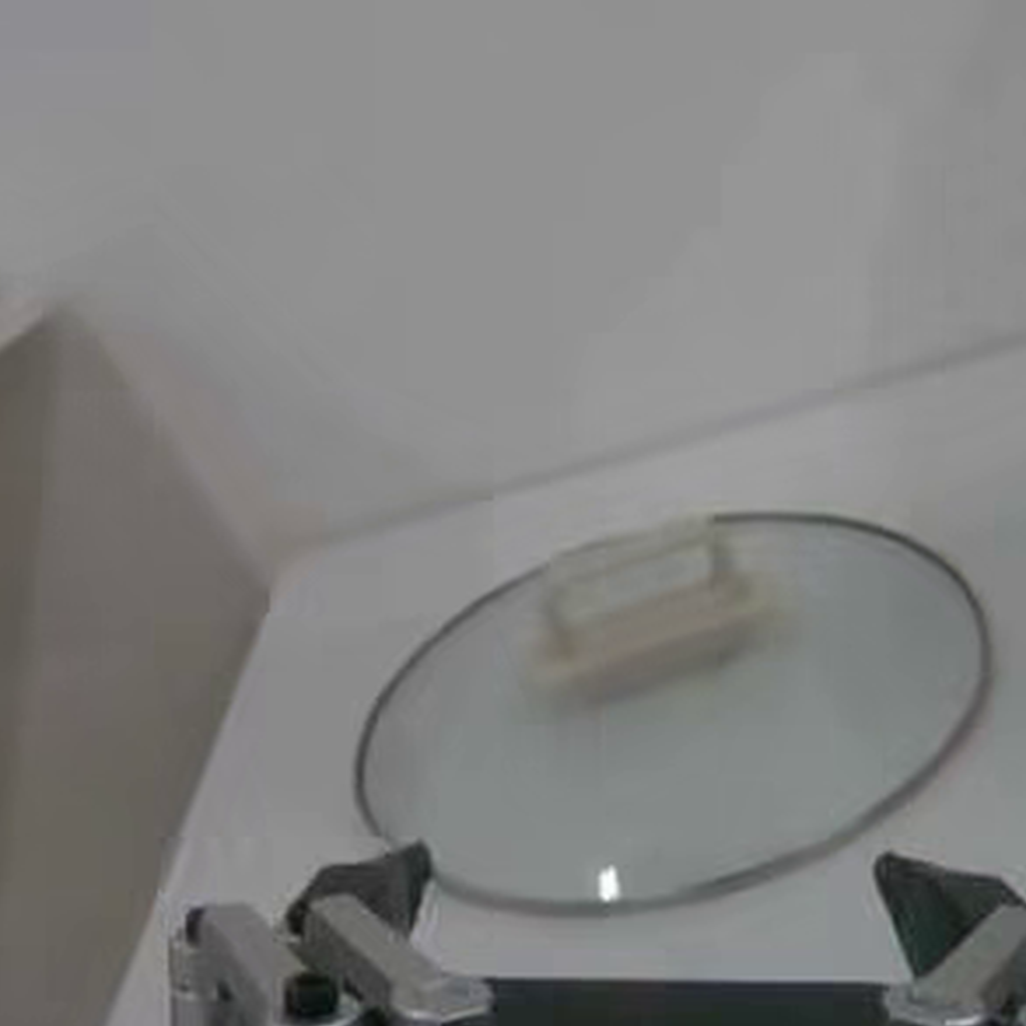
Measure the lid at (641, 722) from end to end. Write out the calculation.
Actual size ~ 27.2 cm
Edges: (360, 790), (986, 639)
Apparent size = sqrt((986 - 360)**2 + (790 - 639)**2) = 644 px
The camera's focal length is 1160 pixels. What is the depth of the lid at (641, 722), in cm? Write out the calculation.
Distance = focal length * actual size / apparent size = 1160 * 27.2 / 644 = 49.0 cm
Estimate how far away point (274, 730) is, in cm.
56.6
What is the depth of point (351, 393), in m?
0.72
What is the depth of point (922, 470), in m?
0.62
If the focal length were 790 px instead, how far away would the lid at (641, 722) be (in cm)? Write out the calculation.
Distance = focal length * actual size / apparent size = 790 * 27.2 / 644 = 33.4 cm
